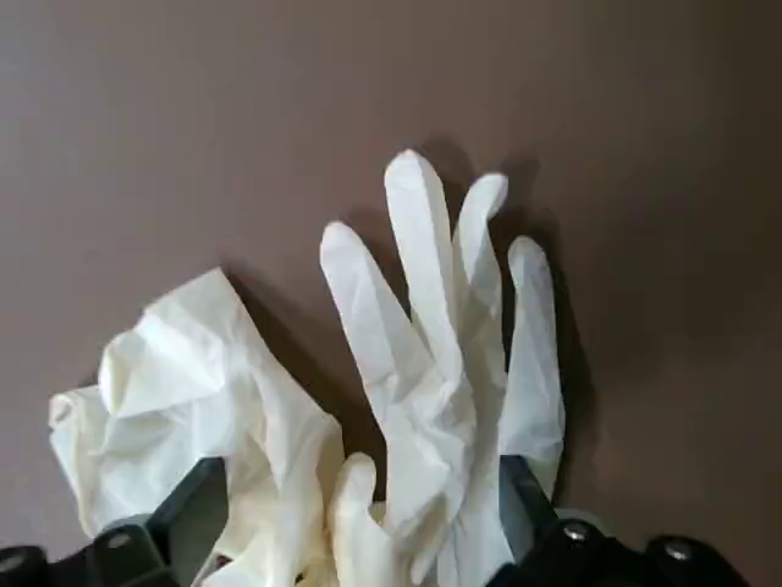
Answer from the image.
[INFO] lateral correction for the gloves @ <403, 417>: right
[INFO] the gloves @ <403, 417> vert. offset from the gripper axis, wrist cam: 2 cm up
